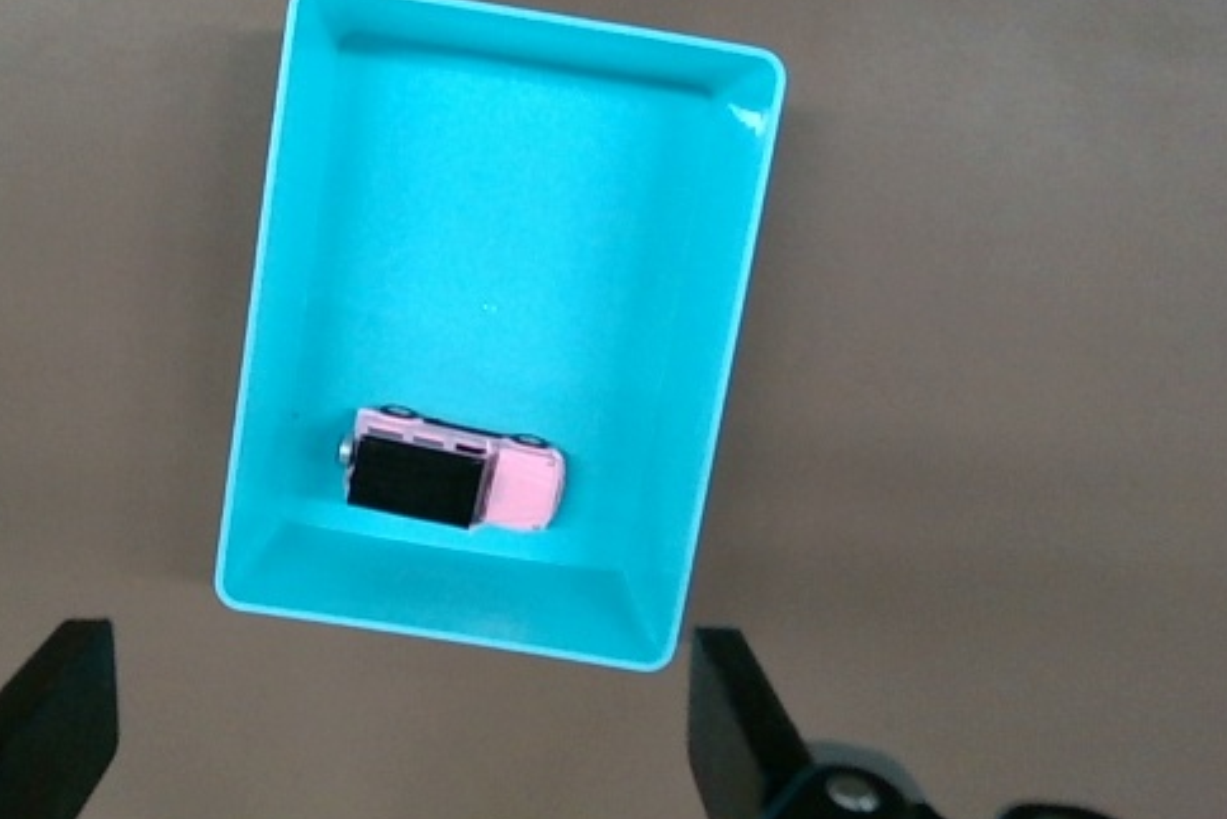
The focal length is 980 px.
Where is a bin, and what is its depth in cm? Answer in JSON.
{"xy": [269, 315], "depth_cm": 52.0}
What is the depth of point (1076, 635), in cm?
60.9
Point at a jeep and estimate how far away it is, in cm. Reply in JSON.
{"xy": [457, 477], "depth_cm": 54.5}
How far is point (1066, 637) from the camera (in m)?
0.610
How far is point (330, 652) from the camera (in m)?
0.614
